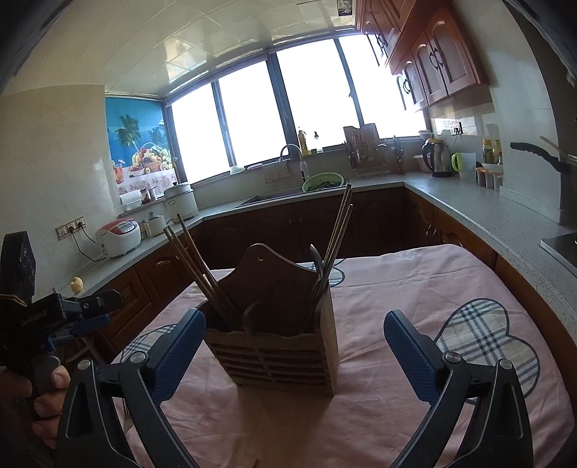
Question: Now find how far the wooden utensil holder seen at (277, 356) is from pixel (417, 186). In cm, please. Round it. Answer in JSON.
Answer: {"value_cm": 109}

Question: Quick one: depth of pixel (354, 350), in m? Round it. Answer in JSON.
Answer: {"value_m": 0.29}

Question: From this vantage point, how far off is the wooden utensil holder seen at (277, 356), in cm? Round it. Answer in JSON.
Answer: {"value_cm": 22}

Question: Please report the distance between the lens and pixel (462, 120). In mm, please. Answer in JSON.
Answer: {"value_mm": 990}

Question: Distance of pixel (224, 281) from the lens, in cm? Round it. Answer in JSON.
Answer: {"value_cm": 27}

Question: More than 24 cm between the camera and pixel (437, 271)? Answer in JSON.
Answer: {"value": true}

